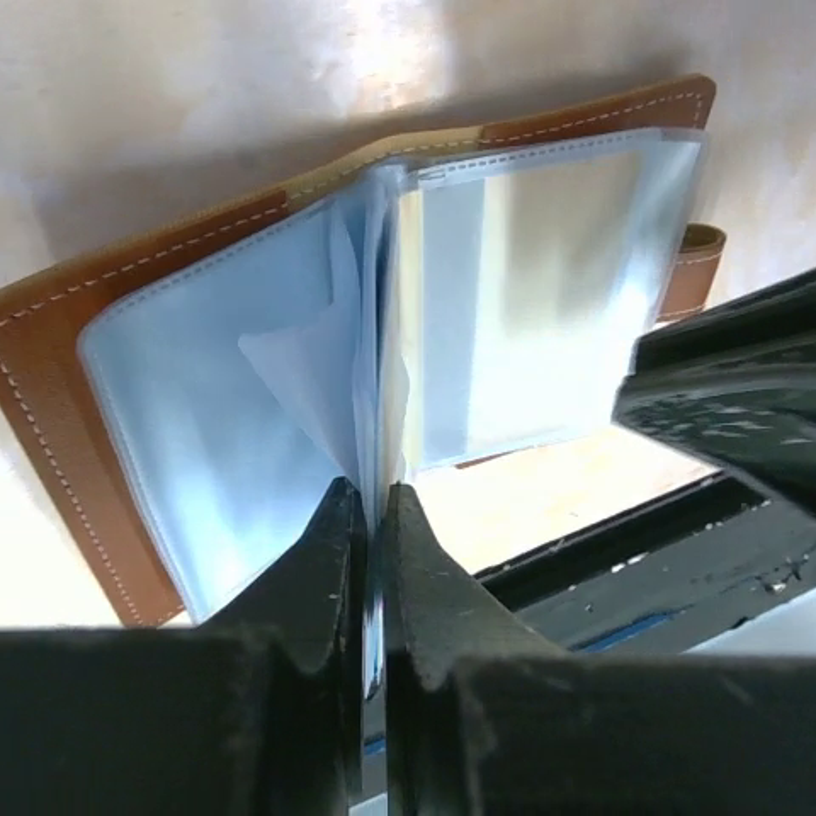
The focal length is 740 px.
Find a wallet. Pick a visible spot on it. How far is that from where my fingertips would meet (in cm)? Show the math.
Where the fingertips would meet: at (372, 503), depth ≈ 14.9 cm
Wallet: at (378, 323), depth ≈ 14.7 cm
Forward = object depth - fingertip depth = 14.7 - 14.9 = -0.2 cm
Right of the fingertips ≈ 0.1 cm
Down from the fingertips ≈ -3.6 cm
Straight-line distance = sqrt(forward^2 + right^2 + down^2) = sqrt((-0.2)^2 + 0.1^2 + (-3.6)^2) = 3.6 cm
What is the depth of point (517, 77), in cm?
14.8
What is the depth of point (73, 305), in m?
0.14
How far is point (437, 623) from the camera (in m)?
0.08
